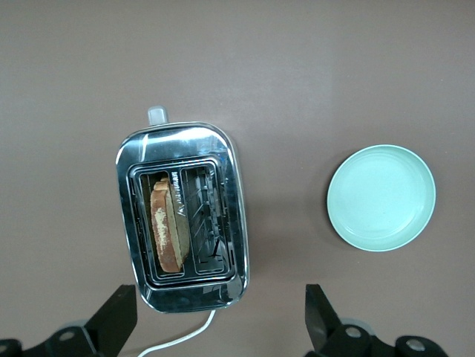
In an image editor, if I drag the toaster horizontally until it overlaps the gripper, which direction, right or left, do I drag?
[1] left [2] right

2

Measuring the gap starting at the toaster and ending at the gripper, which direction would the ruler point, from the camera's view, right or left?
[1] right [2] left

1

